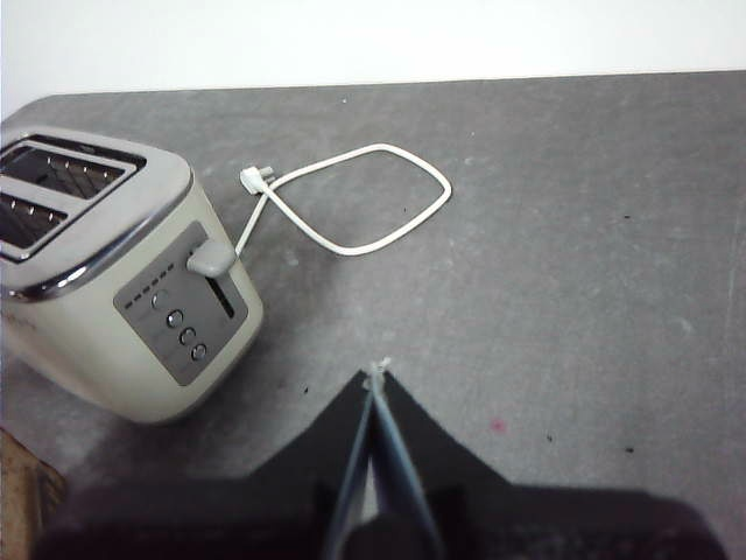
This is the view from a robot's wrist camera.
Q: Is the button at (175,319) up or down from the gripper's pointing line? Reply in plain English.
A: To aim directly at the button at (175,319), the end effector must shift, in its own frame, down.
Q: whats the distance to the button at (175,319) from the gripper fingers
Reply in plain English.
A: From the fingertips, the distance to the button at (175,319) comes to 291 millimeters.
